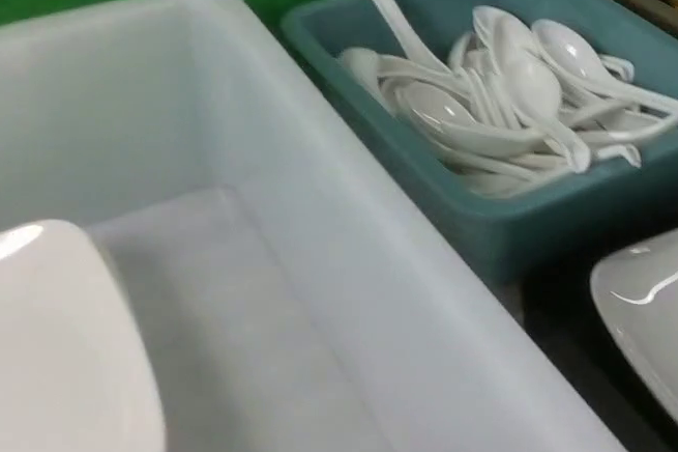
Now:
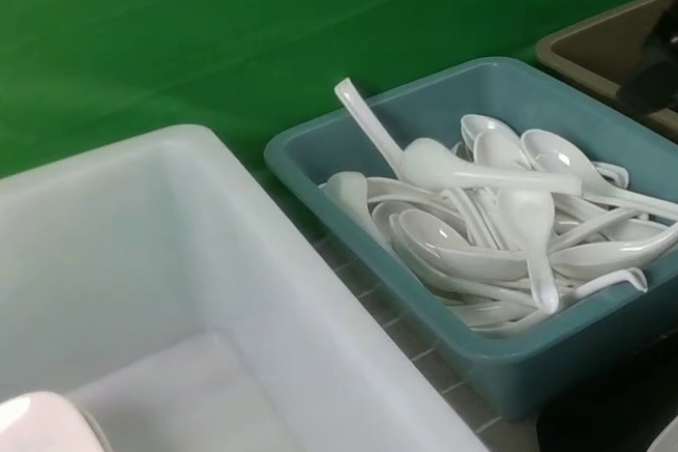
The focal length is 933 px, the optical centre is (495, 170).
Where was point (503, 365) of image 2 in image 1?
[494, 223]
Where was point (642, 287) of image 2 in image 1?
[636, 163]
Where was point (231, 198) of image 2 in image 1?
[247, 50]
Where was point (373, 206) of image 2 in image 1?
[382, 81]
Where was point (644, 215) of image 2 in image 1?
[638, 107]
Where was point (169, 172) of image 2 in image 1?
[192, 28]
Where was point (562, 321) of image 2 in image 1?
[555, 189]
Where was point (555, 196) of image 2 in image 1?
[561, 82]
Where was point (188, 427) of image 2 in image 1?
[195, 270]
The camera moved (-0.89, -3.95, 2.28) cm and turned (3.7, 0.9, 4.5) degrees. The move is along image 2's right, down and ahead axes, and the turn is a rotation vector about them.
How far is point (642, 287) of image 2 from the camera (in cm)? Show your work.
Same point in image 1: (636, 163)
Lens distortion: small
Corrected for the turn = (636, 163) rotated by (-3.7, -0.9, -4.5) degrees = (623, 213)
Disparity in y = 213 - 287 = -74 px
Pixels from centre = 213 - 170 = 43 px
Depth = (focal length · move down - pixels from centre · move ahead) / disparity = (933 · (-3.95) - 43 · 2.28) / (-74) = (-3685.35 - 98.04) / (-74) = -3783.39 / (-74) = 51.1 cm
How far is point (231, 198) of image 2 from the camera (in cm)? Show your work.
Same point in image 1: (247, 50)
Lens distortion: small
Corrected for the turn = (247, 50) rotated by (-3.7, -0.9, -4.5) degrees = (226, 131)
Disparity in y = 131 - 198 = -67 px
Pixels from centre = 131 - 170 = -39 px
Depth = (focal length · move down - pixels from centre · move ahead) / disparity = (933 · (-3.95) - (-39) · 2.28) / (-67) = (-3685.35 - (-88.92)) / (-67) = -3596.43 / (-67) = 53.7 cm
